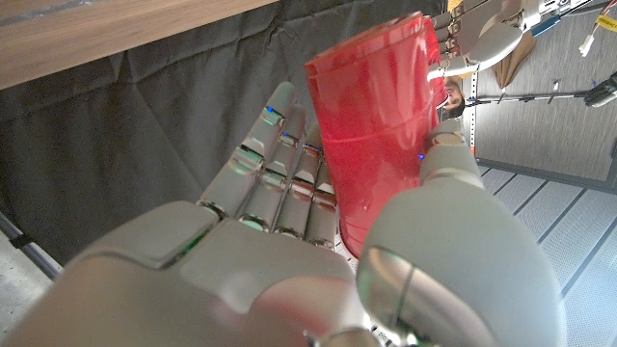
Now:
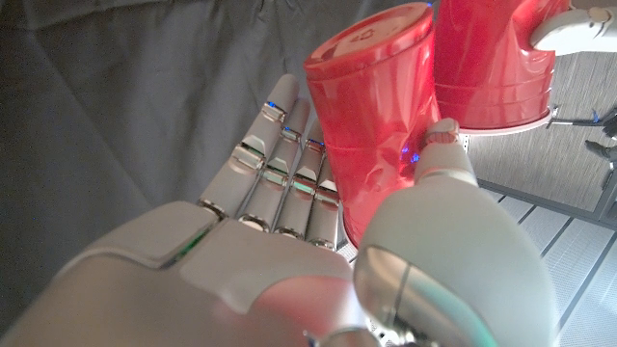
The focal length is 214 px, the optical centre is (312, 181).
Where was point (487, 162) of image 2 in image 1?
[495, 142]
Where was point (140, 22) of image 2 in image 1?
[192, 67]
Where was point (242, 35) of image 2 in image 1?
[257, 63]
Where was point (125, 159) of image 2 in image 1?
[186, 159]
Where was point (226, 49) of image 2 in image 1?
[247, 75]
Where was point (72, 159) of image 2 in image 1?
[156, 161]
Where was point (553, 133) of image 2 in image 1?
[557, 107]
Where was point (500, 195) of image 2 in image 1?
[511, 174]
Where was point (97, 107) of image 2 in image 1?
[169, 125]
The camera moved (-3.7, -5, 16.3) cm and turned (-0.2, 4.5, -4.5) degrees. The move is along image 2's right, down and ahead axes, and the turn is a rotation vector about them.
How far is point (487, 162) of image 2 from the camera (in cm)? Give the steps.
In image 1: (495, 142)
Lens distortion: small
With the camera's turn undone = (495, 142) rotated by (0.2, -4.5, 4.5) degrees = (470, 157)
Shift in x = 470 - 487 = -17 px
Pixels from centre = 470 - 312 = 158 px
Depth = (focal length · move right - pixels from centre · move ahead) / shift = (214 · (-3.7) - 158 · 16.3) / (-17) = (-791.8 - 2575.4) / (-17) = -3367.2 / (-17) = 198.1 cm
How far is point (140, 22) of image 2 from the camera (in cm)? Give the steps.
In image 1: (192, 67)
Lens distortion: small, but non-square pixels can throw off triangulation
Depth by eye ≈ 36.6 cm
